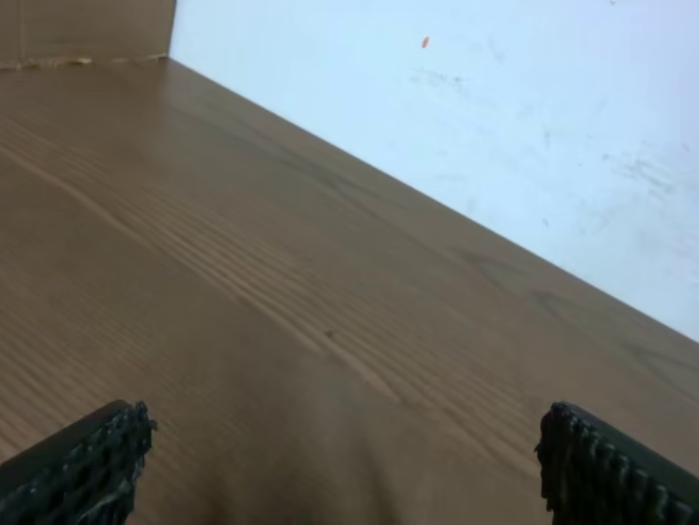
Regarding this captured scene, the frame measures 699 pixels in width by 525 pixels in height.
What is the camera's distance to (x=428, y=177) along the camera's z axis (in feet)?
2.025

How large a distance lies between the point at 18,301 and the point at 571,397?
1.368 ft

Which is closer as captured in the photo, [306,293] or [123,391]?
[123,391]

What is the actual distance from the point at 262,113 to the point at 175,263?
1.180 ft

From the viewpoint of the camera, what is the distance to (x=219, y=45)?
2.148 feet

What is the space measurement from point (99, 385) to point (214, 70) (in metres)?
0.540

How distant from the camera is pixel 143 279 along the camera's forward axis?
1.087ft

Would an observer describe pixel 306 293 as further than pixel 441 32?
No

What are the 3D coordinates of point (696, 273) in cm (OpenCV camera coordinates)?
(39.9, 1.3, 54.1)

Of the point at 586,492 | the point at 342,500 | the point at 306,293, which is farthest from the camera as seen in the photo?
the point at 306,293

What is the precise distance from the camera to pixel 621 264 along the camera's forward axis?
22.42 inches

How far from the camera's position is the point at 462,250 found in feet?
1.777

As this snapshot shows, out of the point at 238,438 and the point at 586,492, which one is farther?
the point at 238,438

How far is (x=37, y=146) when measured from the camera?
40.8 centimetres

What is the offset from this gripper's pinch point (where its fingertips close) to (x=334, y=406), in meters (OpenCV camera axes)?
(-0.008, 0.059, 0.210)

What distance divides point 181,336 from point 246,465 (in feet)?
0.317

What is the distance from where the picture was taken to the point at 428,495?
28.0cm

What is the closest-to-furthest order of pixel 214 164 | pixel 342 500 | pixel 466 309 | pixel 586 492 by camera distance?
pixel 586 492 → pixel 342 500 → pixel 466 309 → pixel 214 164

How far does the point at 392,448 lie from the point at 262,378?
9.3 cm

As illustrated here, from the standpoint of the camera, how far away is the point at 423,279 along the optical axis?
46.4cm

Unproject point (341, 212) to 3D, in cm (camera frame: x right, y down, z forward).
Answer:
(-0.9, -5.4, 50.9)

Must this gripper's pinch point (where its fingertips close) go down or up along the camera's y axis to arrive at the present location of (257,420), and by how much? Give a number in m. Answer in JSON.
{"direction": "down", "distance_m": 0.059}

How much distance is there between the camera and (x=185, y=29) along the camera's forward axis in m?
0.664

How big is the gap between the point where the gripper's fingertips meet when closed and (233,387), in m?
0.210

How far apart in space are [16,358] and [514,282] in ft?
1.497

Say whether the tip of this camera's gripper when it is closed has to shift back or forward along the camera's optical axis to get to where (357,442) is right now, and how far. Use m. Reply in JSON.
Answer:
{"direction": "forward", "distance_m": 0.195}

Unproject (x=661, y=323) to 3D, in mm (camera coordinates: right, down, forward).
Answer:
(383, 74, 578)
